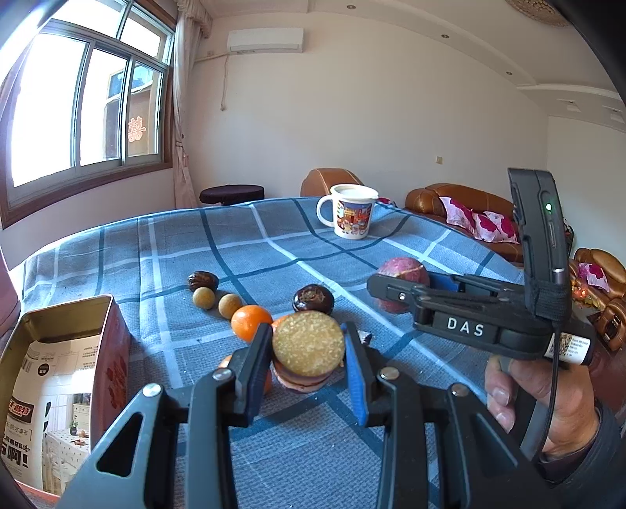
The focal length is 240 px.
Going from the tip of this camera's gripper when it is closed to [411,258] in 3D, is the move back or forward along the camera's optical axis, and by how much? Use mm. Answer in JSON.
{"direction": "forward", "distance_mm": 56}

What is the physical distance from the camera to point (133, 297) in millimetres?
253

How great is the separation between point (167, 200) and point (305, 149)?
1.48m

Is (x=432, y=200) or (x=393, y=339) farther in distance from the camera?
(x=432, y=200)

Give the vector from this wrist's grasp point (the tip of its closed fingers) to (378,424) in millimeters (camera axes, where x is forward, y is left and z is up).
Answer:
(-65, -24, -18)

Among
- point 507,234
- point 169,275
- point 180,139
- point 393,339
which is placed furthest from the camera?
point 507,234

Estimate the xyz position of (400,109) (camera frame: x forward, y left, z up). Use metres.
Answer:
(2.078, -1.046, 1.757)

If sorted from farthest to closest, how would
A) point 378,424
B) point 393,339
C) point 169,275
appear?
point 169,275
point 393,339
point 378,424

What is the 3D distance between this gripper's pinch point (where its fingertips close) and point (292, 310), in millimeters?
133

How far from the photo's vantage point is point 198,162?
2201mm

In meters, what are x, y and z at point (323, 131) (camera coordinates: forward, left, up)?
(2.187, -0.182, 1.408)

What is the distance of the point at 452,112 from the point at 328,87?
1.58 meters

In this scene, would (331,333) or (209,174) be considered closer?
(331,333)

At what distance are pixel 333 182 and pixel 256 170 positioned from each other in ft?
4.11

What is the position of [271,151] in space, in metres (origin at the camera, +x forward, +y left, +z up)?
(2.251, 0.360, 1.205)

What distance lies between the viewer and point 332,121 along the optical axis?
2.14 metres

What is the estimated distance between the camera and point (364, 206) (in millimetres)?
445

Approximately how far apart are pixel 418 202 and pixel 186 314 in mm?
2527

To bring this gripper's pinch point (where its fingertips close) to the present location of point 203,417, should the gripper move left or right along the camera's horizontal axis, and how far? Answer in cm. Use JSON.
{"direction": "left", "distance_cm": 3.0}

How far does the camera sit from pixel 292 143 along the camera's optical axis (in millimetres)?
2228

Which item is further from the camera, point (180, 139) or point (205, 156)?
point (205, 156)

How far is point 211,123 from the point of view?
2.04m

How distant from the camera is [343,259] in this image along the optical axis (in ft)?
1.30

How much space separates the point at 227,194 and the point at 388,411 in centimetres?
207.6

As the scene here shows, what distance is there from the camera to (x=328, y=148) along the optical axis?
89.37 inches

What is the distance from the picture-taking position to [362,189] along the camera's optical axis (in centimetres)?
49.3

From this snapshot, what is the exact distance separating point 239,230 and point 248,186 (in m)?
1.88
